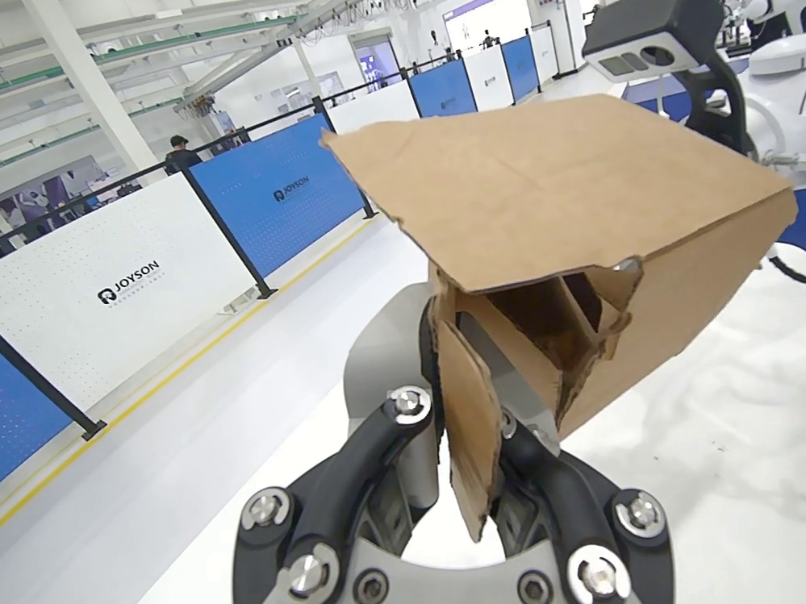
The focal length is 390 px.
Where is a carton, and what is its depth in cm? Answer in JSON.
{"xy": [592, 231], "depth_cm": 8.6}
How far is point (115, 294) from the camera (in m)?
2.165
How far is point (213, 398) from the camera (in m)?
2.009
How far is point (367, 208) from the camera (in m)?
3.696
